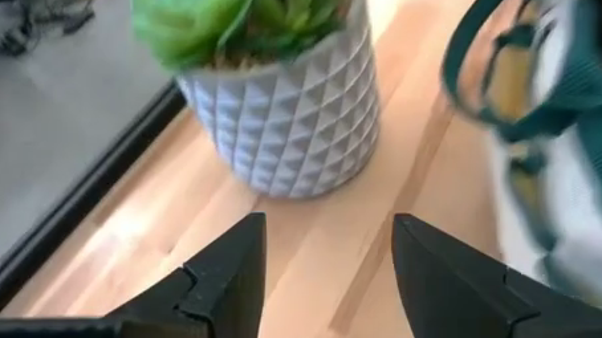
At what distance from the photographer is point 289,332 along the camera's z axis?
26.4cm

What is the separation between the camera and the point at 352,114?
272 millimetres

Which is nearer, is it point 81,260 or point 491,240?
point 491,240

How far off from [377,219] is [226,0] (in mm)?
171

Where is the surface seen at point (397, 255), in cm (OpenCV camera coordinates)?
(2.3, 2.0, 10.2)

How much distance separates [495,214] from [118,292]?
0.265 meters

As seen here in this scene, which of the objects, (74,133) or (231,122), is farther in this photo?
(74,133)

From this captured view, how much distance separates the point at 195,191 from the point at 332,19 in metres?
0.187

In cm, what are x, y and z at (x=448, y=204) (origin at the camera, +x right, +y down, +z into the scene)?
(9.9, 2.4, 29.2)

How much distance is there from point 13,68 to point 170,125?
8.095 ft

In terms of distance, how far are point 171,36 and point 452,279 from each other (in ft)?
0.664

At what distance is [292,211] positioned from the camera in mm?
316

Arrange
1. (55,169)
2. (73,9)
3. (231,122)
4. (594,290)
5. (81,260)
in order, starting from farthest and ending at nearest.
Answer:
1. (73,9)
2. (55,169)
3. (81,260)
4. (231,122)
5. (594,290)

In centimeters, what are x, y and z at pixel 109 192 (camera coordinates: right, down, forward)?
(-16.8, 2.1, 37.2)

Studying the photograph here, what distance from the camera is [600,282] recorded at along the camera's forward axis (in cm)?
13.7

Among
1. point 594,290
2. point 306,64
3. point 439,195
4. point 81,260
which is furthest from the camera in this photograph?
point 81,260

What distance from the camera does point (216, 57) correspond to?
238mm

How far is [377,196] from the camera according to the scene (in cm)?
30.8

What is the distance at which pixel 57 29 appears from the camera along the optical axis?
8.069 ft

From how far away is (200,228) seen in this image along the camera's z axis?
32.4 centimetres

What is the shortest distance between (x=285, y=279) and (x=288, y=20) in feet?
0.534

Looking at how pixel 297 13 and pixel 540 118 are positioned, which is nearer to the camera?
pixel 540 118

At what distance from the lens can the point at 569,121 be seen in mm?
151
